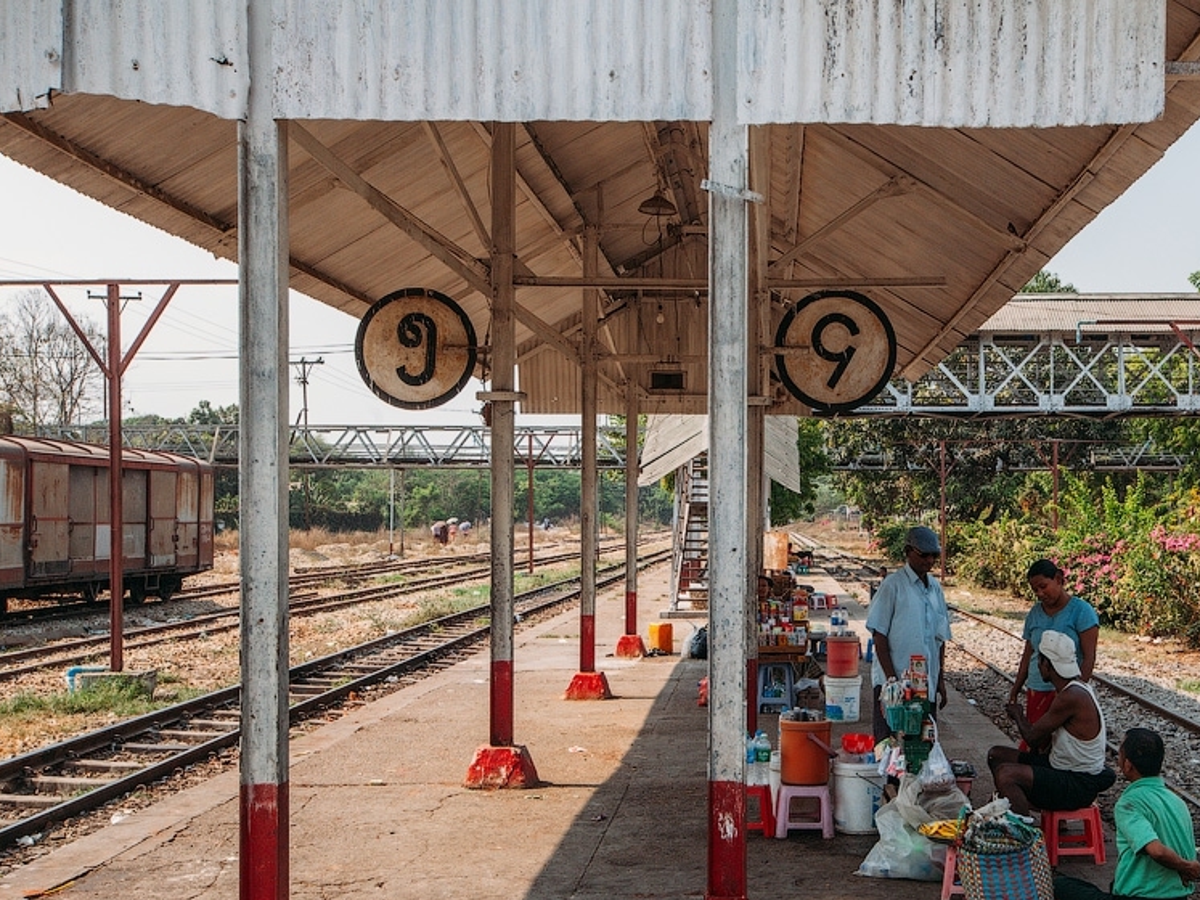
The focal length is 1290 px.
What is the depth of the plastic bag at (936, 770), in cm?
657.8
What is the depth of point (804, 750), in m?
7.48
